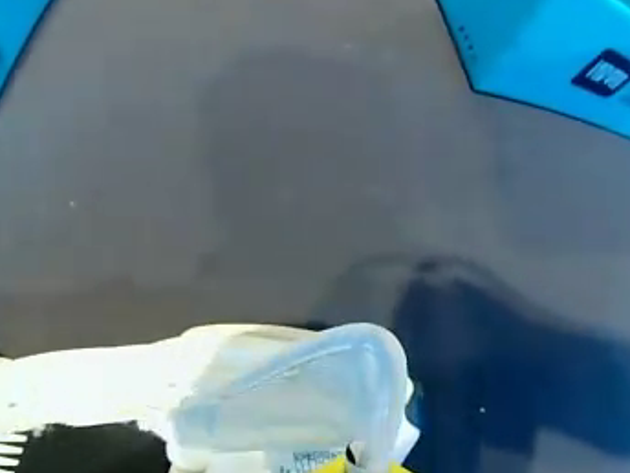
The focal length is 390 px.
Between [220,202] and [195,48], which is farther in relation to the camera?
[195,48]

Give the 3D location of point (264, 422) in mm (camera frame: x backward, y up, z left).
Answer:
(-149, -77, 23)

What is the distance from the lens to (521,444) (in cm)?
19.4

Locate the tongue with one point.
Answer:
(292, 396)

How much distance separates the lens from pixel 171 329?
196 millimetres

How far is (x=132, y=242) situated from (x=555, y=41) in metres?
0.318

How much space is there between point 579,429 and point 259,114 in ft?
1.035

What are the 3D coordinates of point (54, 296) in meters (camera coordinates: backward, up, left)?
(-0.192, -0.026, 0.158)

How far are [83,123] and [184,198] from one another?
109 mm

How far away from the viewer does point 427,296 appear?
0.221m

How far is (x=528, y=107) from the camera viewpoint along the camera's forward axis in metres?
0.300

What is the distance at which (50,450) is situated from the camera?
0.159 meters

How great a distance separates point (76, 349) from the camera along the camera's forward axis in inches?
7.19

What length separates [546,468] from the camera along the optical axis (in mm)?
189

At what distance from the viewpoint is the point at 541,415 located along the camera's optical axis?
20.3 centimetres

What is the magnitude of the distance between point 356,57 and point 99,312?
0.253 m

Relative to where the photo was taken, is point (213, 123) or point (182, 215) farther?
point (213, 123)
